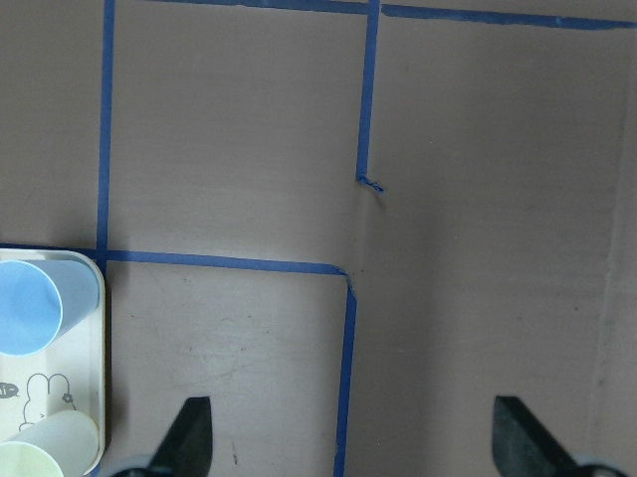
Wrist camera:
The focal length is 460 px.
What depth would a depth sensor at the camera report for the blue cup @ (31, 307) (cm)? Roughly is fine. 42
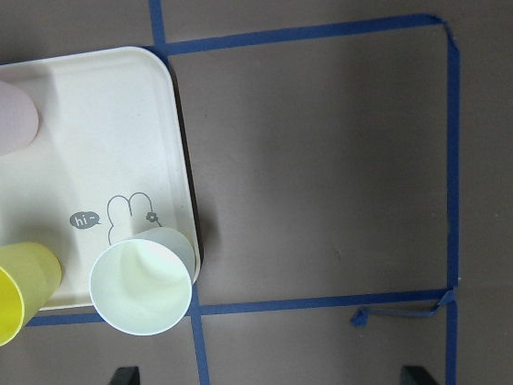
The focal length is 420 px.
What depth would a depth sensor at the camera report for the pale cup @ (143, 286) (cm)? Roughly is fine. 38
